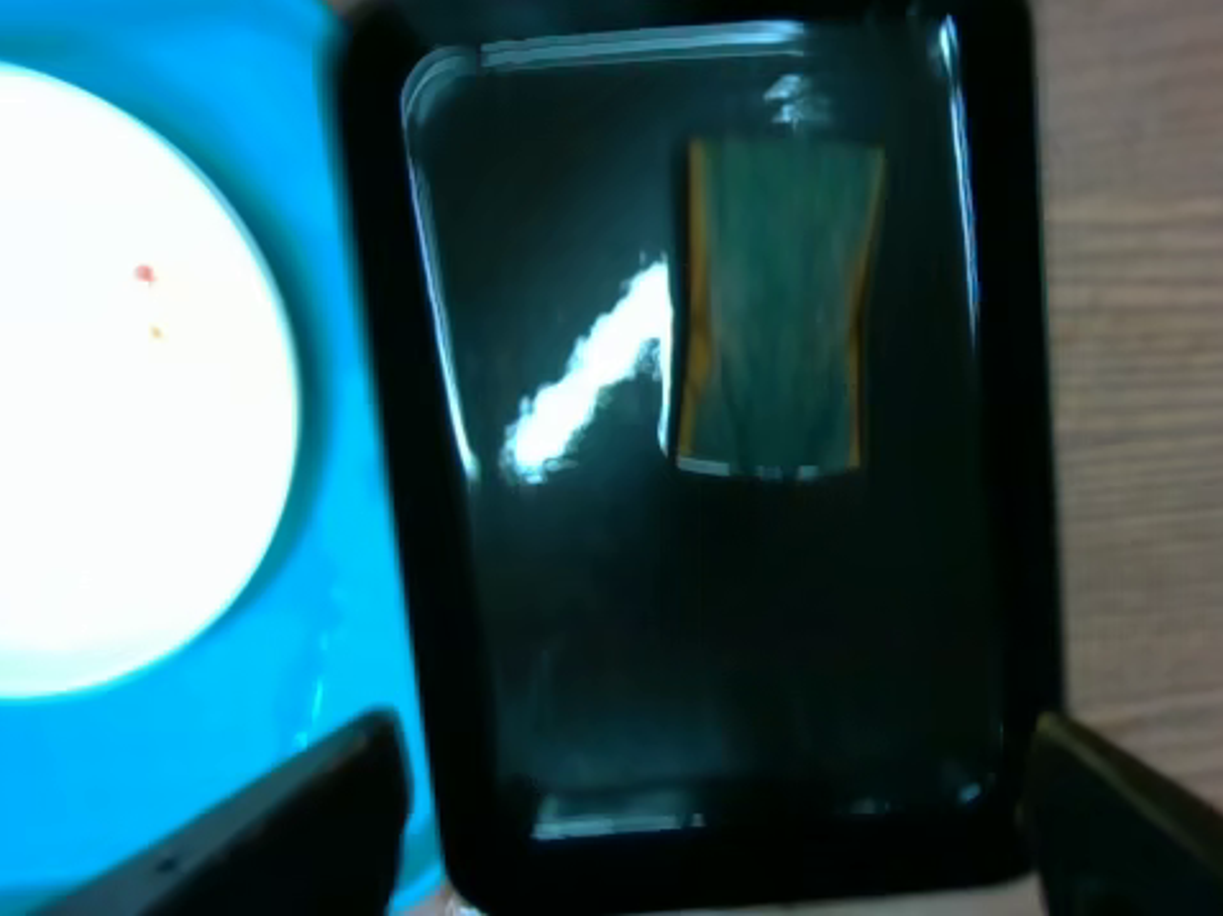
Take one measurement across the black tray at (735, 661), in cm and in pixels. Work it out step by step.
Actual span ≈ 19.1 cm
Edge pixels: (391, 461), (1048, 429)
Span in the image = √((1048 - 391)² + (461 - 429)²) = 658 px
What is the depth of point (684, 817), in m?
0.282
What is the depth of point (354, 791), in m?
0.081
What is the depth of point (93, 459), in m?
0.265
